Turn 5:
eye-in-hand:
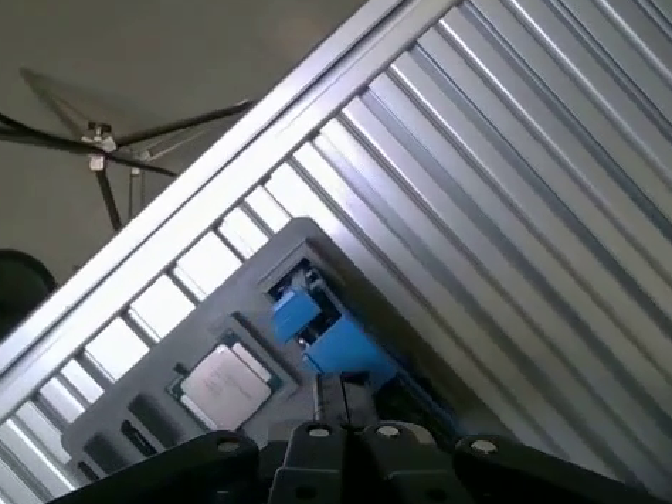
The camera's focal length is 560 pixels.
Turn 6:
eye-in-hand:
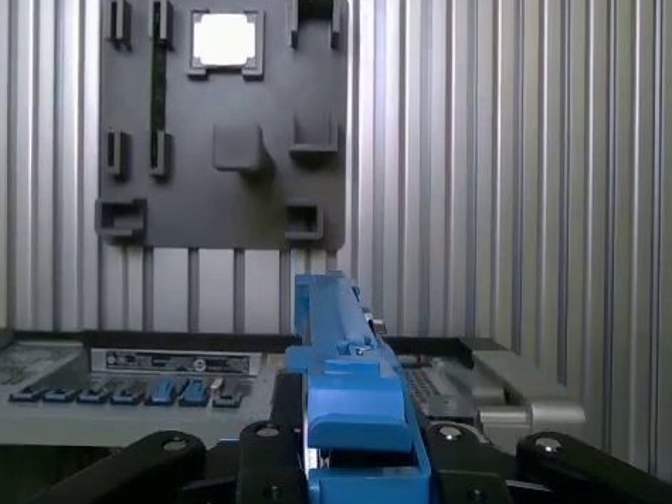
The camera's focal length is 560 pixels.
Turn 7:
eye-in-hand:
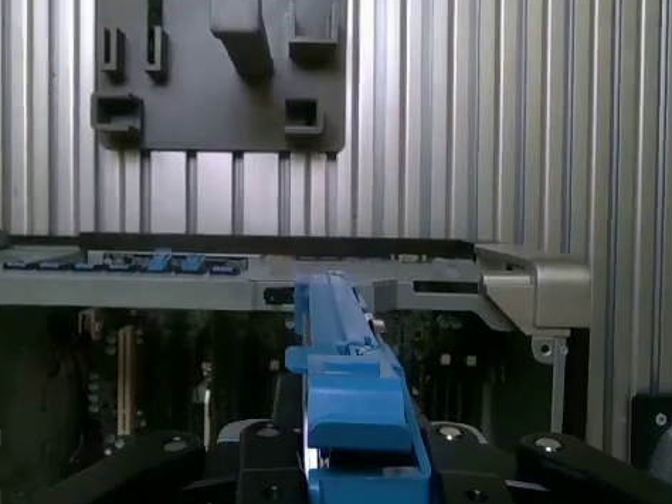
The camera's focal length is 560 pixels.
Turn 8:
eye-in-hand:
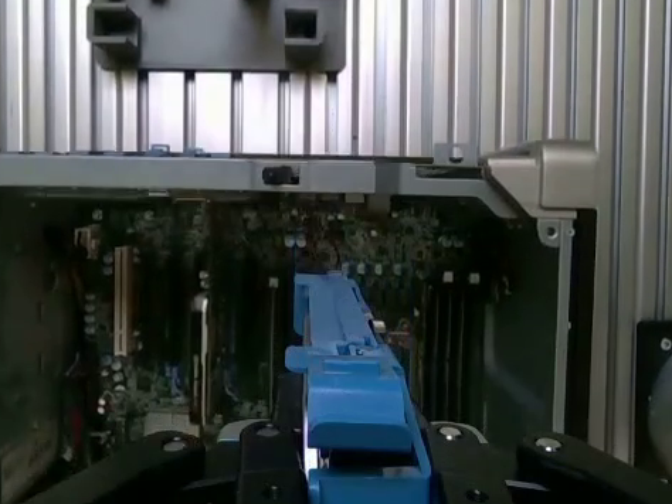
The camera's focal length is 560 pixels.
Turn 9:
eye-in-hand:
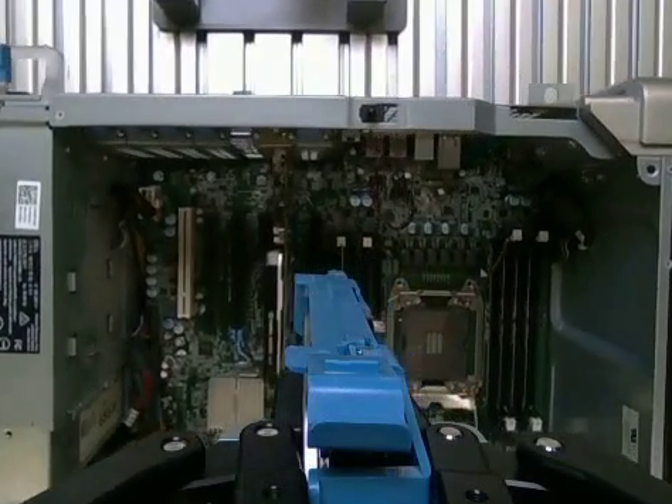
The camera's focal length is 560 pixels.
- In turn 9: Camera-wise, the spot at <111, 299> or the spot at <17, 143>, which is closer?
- The spot at <17, 143>.
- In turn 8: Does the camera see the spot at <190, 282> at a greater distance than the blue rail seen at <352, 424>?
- Yep.
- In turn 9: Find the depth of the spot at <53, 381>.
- ~29.8 cm.
